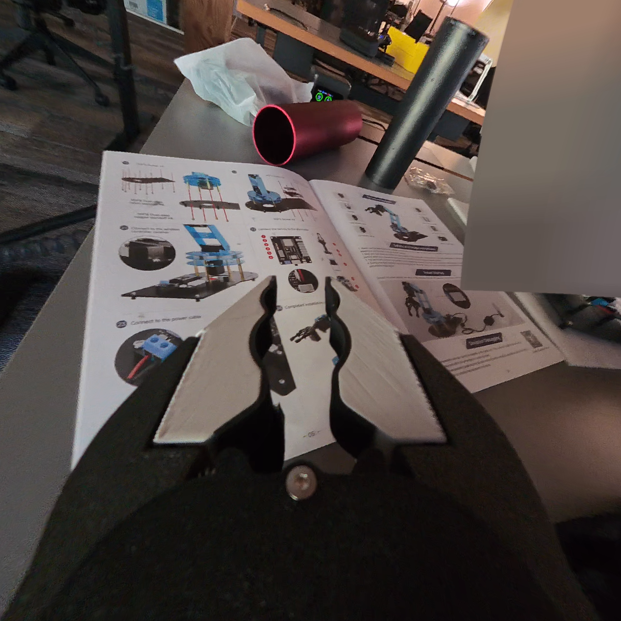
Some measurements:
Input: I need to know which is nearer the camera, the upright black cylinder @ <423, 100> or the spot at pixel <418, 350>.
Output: Going with the spot at pixel <418, 350>.
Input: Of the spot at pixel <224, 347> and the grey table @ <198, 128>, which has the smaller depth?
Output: The spot at pixel <224, 347> is the nearer one.
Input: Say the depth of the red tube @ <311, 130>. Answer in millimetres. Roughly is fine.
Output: The red tube @ <311, 130> sits about 323 mm away.
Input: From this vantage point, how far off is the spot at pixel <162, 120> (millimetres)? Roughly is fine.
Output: Depth: 304 mm.
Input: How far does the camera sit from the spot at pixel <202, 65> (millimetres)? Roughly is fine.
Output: Close to 326 mm.
